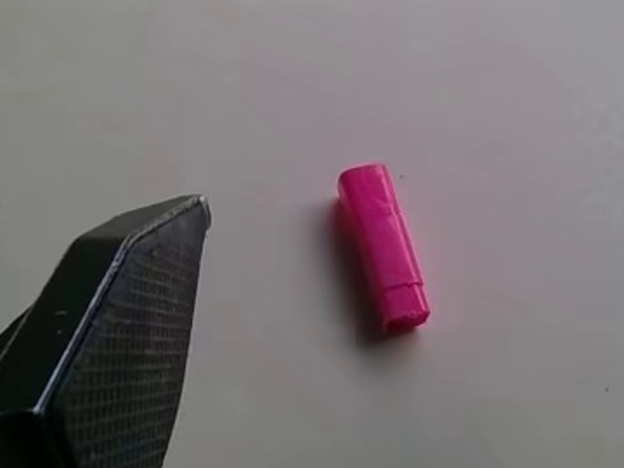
- I'm curious how long the pink cap is. Report lengths in centimeters.
= 3.6
- Judging by the image, how wide do you think the pink cap is? Report lengths in centimeters.
= 1.0
- What's the distance to the pink cap from the camera position? Report lengths in centimeters.
= 14.0
